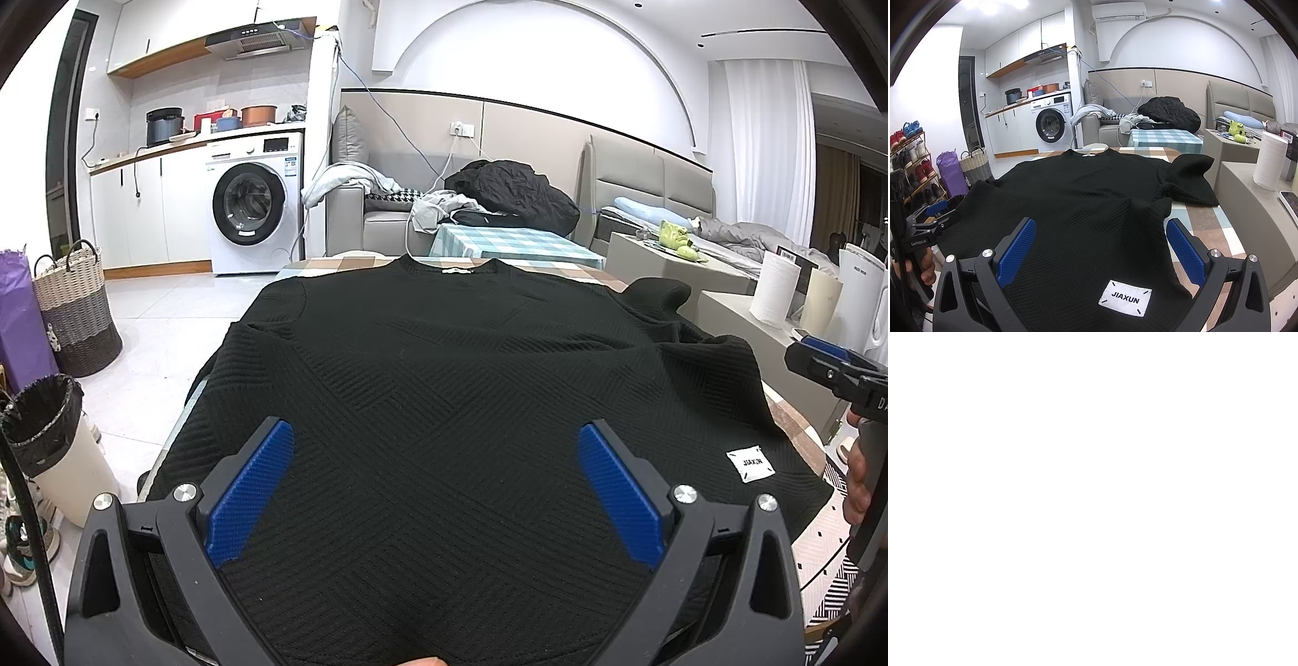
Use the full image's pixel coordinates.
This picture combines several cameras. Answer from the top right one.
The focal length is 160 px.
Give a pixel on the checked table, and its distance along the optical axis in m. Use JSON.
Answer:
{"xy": [1209, 230], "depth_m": 0.223}

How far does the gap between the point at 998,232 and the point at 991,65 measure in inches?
152.36

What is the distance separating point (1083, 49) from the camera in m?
2.040

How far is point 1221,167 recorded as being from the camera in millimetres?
363

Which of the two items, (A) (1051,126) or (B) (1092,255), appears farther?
(A) (1051,126)

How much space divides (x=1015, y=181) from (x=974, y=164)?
1548 millimetres

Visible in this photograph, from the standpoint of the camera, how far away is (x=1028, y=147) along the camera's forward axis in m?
2.765

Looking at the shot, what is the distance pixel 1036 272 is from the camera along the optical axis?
0.607 feet

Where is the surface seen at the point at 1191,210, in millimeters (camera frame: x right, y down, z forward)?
(195, 73, 281)

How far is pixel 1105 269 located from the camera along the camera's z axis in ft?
0.632

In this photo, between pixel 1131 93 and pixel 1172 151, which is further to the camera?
pixel 1131 93

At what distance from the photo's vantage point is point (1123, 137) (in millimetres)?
1961

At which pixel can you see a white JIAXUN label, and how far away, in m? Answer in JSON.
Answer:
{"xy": [1125, 298], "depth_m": 0.147}

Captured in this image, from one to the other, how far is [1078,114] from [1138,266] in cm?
205.3

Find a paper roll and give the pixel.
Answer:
(1270, 161)

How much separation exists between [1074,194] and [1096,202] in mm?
77

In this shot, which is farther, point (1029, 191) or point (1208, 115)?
point (1208, 115)

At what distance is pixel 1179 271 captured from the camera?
17.2 cm

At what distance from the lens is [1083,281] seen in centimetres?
17.6

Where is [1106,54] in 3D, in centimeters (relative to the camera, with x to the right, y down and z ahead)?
(13.4, -223.5, 224.4)
